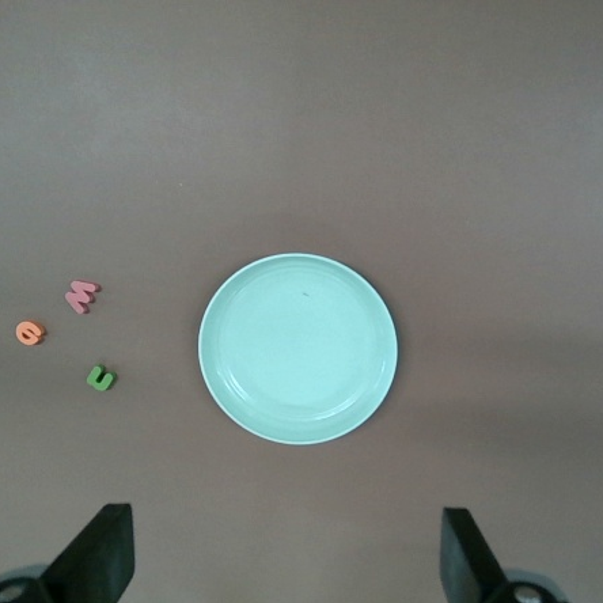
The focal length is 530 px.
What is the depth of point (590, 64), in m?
0.473
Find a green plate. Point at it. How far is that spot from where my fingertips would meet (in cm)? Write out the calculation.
Where the fingertips would meet: pixel (292, 519), depth ≈ 16.4 cm
Green plate: pixel (298, 333), depth ≈ 54.2 cm
Ahead = object depth - fingertip depth = 54.2 - 16.4 = 37.8 cm
Right of the fingertips ≈ -1.9 cm
Down from the fingertips ≈ -5.4 cm
Total distance = √(ahead² + right² + down²) = √(37.8² + (-1.9)² + (-5.4)²) = 38.2 cm
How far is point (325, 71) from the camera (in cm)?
48.5
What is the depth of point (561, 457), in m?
0.563
